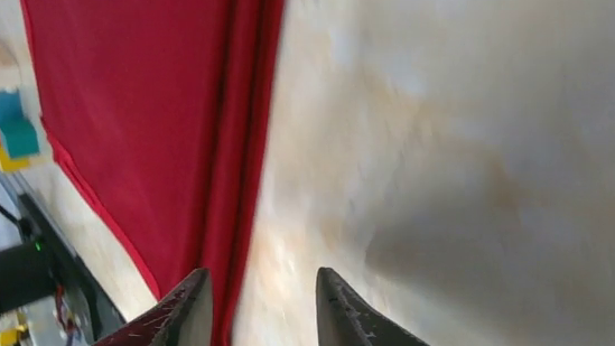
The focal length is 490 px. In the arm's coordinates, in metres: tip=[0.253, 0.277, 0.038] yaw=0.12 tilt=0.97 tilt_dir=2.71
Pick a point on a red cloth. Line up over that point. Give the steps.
Red cloth: pixel (152, 13)
Spot straight below the gripper: (321, 253)
Error right in the image ~ -0.099 m
Error up in the image ~ 0.072 m
Image right, in the arm's axes = (cos(yaw), sin(yaw)) = (cos(0.12), sin(0.12)) = (0.993, 0.120)
Image up, in the arm's axes = (-sin(yaw), cos(yaw)) = (-0.120, 0.993)
Move = error right * image right + error up * image up = -0.099 * (0.993, 0.120) + 0.072 * (-0.120, 0.993) = (-0.107, 0.060) m
New position = tip + move = (0.253, 0.277) + (-0.107, 0.060) = (0.146, 0.337) m
Length of the move = sqrt((-0.107)**2 + 0.060**2) = 0.123 m
Lined up before moving (within 0.02 m)? 0.123 >= 0.02, so no
